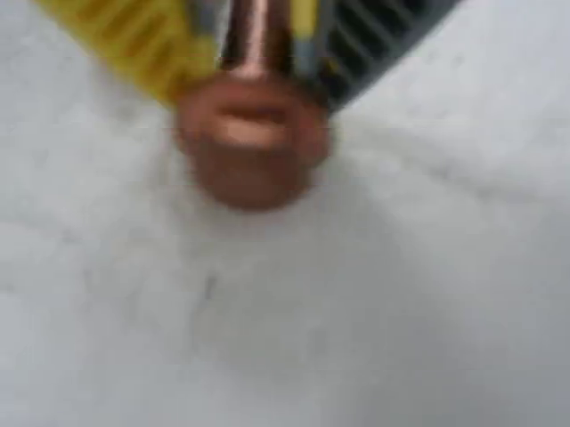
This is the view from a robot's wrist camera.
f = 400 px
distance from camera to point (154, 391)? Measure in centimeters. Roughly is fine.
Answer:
14 centimeters
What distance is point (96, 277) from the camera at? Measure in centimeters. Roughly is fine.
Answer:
12 centimeters
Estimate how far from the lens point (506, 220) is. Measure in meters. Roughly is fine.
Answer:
0.11 meters
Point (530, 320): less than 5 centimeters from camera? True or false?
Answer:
False
